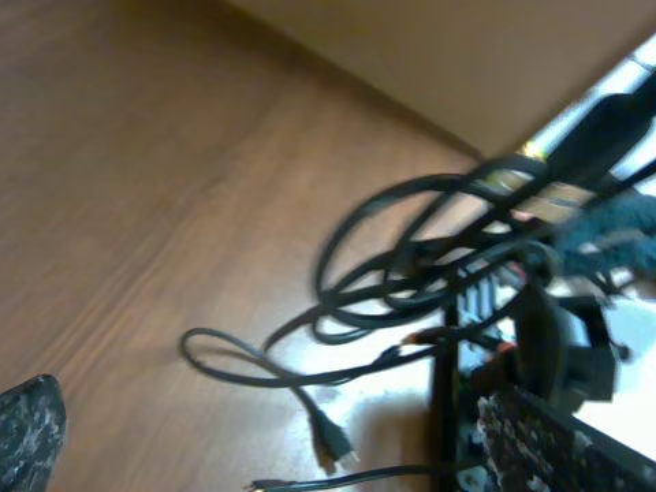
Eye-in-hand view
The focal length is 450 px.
| nearer to lens (the spot at pixel (473, 119) / the spot at pixel (291, 372)) | the spot at pixel (291, 372) |
| Distance (the spot at pixel (473, 119), the spot at pixel (241, 373)) | 26.4 inches |
| the spot at pixel (584, 253) minus the spot at pixel (231, 376) depth | 64.8 inches |
| the spot at pixel (268, 36) camera range | 30.6 inches |
| the spot at pixel (241, 373) distance from viewpoint | 15.2 inches |
| viewer distance to the spot at pixel (241, 410) | 14.5 inches |
| the spot at pixel (268, 36)–the spot at pixel (231, 376) distance | 24.6 inches |
| spatial distance the spot at pixel (291, 372) to the spot at pixel (241, 410) | 2.5 inches |
